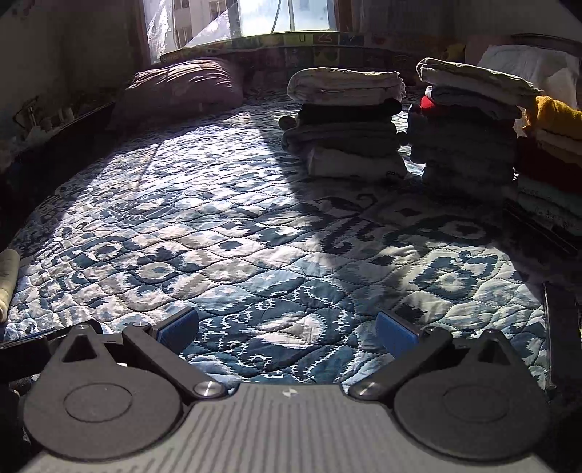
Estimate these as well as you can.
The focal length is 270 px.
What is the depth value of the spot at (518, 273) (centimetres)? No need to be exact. 28 centimetres
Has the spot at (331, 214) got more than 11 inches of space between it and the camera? yes
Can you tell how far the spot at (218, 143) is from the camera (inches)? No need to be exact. 31 inches
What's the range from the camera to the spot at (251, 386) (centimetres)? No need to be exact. 6 centimetres
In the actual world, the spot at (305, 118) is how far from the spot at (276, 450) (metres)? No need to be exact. 0.56 metres
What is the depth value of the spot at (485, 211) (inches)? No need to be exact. 16 inches
